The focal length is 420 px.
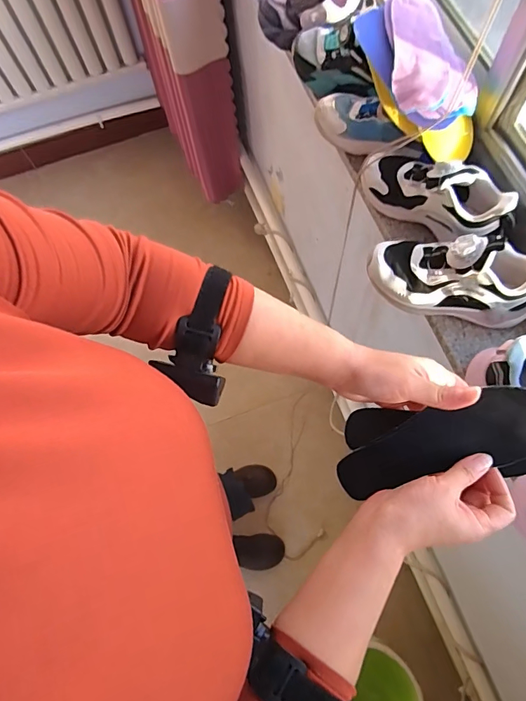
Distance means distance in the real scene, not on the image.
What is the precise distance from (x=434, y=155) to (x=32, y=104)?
151.2 cm

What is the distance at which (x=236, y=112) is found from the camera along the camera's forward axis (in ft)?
4.21

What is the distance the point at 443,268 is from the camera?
0.51 meters

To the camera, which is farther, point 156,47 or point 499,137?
point 156,47

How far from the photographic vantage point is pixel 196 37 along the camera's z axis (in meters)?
1.08

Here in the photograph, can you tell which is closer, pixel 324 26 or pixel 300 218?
pixel 324 26

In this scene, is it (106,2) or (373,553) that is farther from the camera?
(106,2)

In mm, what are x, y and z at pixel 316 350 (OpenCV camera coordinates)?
(47, 2, 364)

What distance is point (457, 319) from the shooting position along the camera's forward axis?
21.23 inches

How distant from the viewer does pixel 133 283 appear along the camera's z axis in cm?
34.2

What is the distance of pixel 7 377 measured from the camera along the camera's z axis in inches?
7.09

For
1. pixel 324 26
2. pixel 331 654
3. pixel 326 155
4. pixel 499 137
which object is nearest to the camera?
pixel 331 654

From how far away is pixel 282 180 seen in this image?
1.22 m

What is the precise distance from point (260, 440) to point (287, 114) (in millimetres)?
929

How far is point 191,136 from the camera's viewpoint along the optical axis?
1322 millimetres

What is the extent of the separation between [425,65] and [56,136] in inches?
62.21

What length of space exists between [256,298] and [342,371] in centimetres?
9.8

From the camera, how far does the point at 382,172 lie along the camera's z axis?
58.7 centimetres

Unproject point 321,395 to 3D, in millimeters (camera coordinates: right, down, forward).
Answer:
(200, 159, 1416)

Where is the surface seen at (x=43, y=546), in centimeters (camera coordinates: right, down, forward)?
(-8.6, 7.8, 16.2)

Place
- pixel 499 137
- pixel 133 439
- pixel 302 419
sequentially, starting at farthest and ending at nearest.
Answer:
pixel 302 419 > pixel 499 137 > pixel 133 439

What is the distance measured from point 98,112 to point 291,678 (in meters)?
1.86

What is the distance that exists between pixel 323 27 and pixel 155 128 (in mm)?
1268
